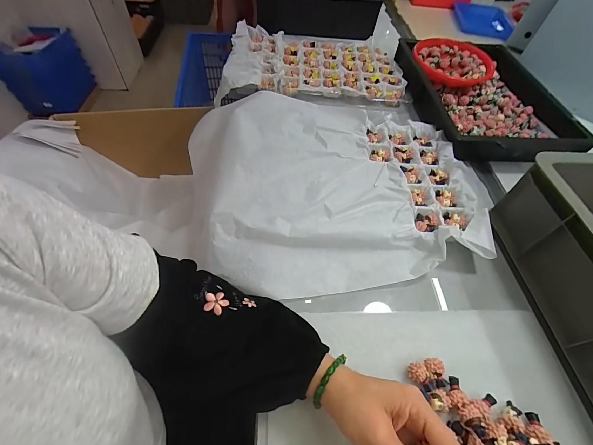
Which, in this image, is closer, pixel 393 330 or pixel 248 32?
pixel 393 330

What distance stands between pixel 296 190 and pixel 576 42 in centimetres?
75.0

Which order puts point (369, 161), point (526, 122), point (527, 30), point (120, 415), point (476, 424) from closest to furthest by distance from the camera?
point (120, 415) → point (476, 424) → point (369, 161) → point (526, 122) → point (527, 30)

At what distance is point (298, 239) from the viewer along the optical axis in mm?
383

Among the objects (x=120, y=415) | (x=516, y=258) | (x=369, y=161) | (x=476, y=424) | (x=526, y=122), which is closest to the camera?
(x=120, y=415)

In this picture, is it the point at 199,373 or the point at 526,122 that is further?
the point at 526,122

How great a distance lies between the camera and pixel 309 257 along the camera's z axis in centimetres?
38.3

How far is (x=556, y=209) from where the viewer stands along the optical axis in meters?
0.346

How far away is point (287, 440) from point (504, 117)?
0.734m

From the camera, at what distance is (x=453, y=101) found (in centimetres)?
61.4

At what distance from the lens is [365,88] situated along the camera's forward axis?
631mm

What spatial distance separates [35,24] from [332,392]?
265.7 cm

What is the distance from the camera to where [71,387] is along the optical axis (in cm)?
18.1

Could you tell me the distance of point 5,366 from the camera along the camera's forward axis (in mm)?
152

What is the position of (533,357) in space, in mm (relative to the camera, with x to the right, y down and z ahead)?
(279, 159, 332)

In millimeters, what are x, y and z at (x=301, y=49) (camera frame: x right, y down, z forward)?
(11, -441, 718)

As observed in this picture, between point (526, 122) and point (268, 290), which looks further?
point (526, 122)

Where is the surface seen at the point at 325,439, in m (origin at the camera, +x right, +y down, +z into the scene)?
(0.028, 0.211, 0.274)

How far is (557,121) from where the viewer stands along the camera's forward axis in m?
0.638

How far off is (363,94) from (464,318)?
48.4cm

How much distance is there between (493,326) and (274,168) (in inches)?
14.34

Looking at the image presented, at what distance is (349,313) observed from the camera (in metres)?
0.352

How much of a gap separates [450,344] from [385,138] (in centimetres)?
35.6
